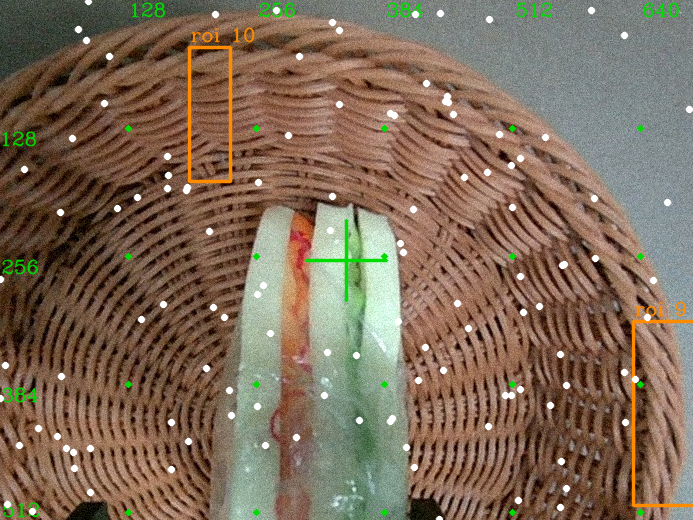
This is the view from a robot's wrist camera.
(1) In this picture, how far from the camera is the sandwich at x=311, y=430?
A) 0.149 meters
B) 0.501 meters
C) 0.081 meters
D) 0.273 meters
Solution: A) 0.149 meters
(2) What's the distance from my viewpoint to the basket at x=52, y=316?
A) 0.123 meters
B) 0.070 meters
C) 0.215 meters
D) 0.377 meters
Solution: C) 0.215 meters
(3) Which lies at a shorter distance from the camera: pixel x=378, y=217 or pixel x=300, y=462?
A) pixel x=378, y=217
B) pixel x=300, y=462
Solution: B) pixel x=300, y=462
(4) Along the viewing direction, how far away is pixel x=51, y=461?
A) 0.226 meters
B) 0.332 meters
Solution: A) 0.226 meters
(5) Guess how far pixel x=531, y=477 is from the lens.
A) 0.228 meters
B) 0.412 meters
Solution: A) 0.228 meters
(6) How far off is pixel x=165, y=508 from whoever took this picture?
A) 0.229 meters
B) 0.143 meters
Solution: A) 0.229 meters
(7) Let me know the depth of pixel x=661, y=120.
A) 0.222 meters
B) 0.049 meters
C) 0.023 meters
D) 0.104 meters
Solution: A) 0.222 meters
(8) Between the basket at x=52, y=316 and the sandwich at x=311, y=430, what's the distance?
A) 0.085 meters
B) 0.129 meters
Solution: B) 0.129 meters
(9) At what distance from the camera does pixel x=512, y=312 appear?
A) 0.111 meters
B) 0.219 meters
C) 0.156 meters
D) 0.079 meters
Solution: B) 0.219 meters
